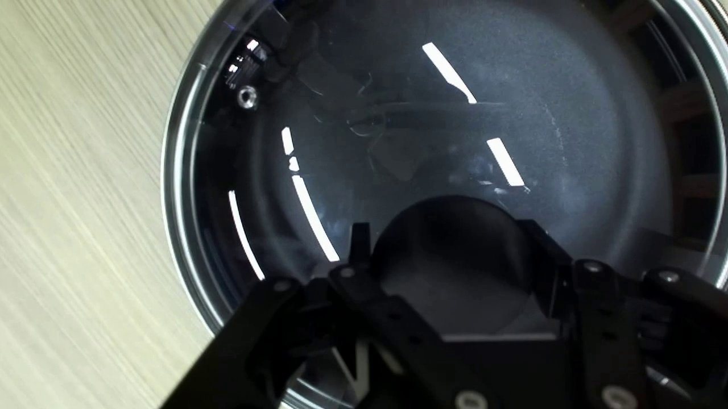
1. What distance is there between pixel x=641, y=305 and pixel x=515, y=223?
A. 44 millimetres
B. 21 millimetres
A
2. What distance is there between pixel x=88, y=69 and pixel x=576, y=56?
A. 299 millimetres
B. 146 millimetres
A
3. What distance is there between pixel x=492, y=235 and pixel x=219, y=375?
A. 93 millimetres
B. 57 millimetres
A
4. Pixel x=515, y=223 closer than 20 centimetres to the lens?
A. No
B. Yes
B
